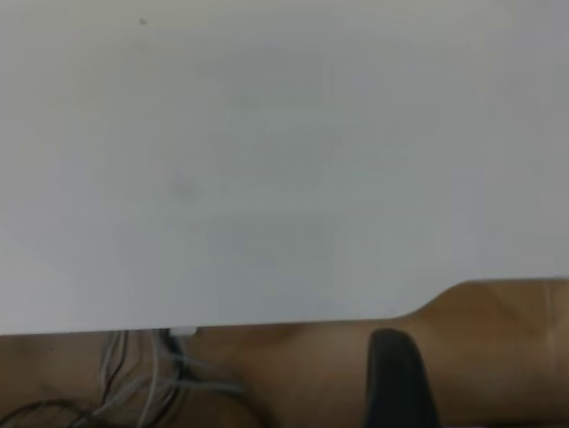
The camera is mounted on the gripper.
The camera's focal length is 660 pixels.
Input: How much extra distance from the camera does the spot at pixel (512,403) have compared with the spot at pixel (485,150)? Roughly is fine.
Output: I'd say 30 in.
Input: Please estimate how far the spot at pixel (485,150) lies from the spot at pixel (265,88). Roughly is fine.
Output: That's roughly 7 in.
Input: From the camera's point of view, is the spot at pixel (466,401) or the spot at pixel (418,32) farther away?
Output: The spot at pixel (466,401) is more distant.
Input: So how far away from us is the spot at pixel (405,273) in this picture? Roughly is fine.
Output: 19 in from the camera.
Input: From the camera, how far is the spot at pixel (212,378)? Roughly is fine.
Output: Estimated at 50 in.
